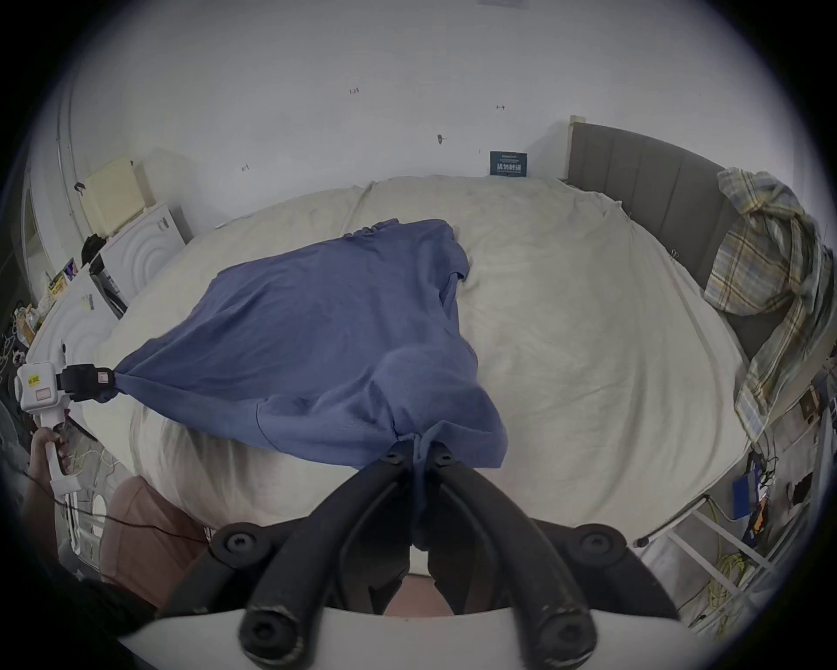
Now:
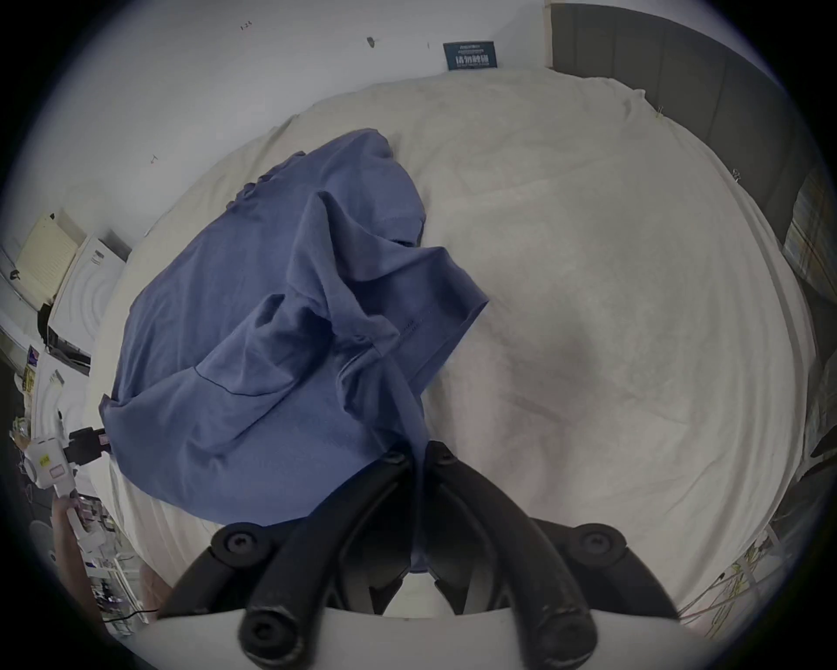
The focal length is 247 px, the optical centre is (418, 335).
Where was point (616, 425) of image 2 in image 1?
[544, 351]
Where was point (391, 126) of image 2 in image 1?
[452, 220]
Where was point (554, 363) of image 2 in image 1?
[517, 326]
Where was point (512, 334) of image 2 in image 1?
[501, 315]
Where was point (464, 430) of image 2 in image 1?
[479, 342]
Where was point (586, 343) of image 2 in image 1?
[531, 322]
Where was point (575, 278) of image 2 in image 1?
[530, 301]
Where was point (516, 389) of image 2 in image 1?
[500, 332]
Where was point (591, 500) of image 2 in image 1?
[535, 377]
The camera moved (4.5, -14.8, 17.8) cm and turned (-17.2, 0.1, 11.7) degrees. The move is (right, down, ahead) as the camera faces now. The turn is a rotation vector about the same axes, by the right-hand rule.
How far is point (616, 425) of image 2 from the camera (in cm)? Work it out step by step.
Match in image 1: (544, 351)
Lens distortion: too large to triangulate
Depth by eye ≈ 10.2 cm
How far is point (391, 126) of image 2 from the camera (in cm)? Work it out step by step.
Match in image 1: (452, 220)
Lens distortion: too large to triangulate
Depth by eye ≈ 26.5 cm
